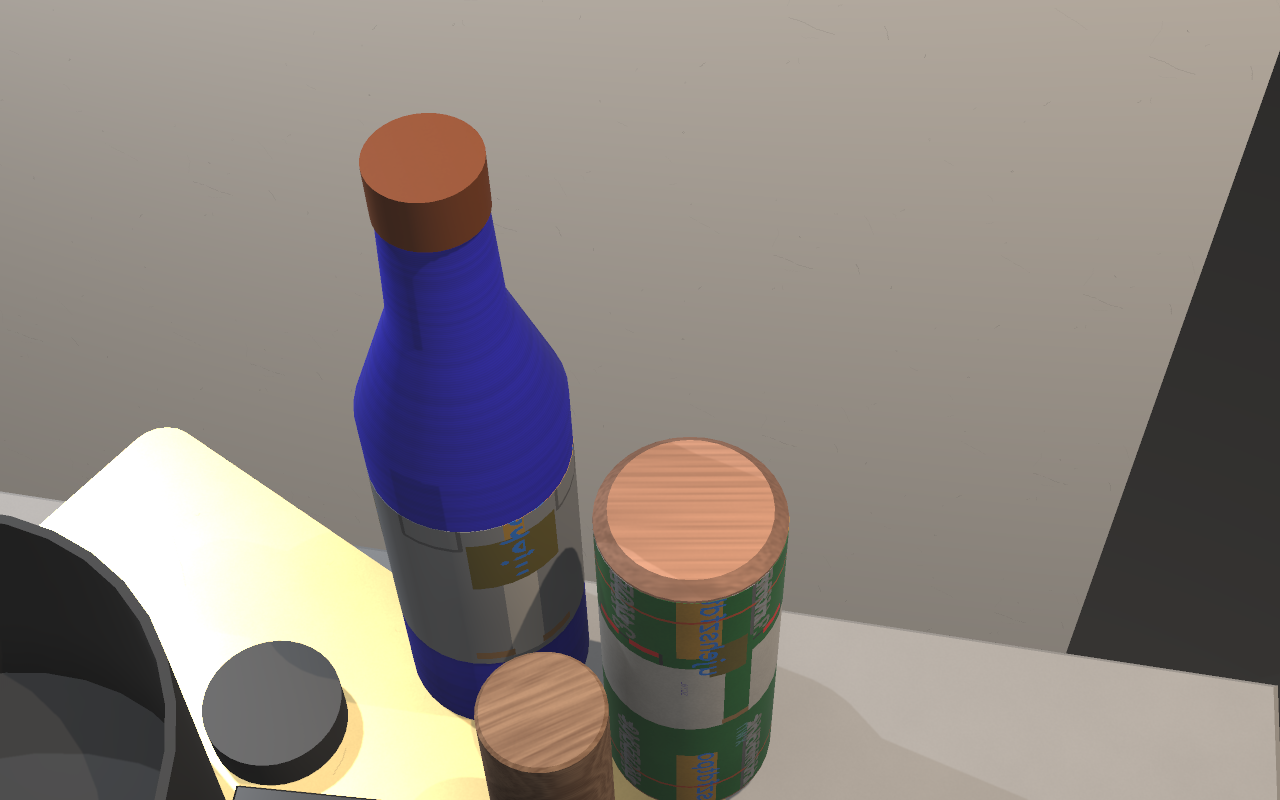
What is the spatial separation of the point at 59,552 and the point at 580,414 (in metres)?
0.59

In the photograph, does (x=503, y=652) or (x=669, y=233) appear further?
(x=669, y=233)

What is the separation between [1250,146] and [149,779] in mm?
1371

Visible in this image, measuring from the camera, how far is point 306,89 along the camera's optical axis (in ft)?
2.97

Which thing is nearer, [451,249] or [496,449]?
[451,249]

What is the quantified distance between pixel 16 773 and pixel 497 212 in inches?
18.16

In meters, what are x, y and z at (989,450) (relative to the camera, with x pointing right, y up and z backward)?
(0.206, -0.030, -1.039)

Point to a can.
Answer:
(690,614)

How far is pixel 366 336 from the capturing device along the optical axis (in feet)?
3.49

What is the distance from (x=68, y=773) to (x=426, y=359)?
0.22 metres

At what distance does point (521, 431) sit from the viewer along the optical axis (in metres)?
0.47

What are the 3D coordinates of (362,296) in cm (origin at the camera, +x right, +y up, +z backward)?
(-16.3, 6.1, -103.4)

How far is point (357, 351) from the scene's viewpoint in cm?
107.8

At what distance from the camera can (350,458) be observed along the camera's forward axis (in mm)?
1176

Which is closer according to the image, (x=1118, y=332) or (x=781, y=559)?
(x=781, y=559)

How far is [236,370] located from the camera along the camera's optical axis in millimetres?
1119

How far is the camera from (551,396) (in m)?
0.48

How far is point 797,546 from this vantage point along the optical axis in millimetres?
1159

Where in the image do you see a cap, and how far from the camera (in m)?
(275, 712), 0.569 m
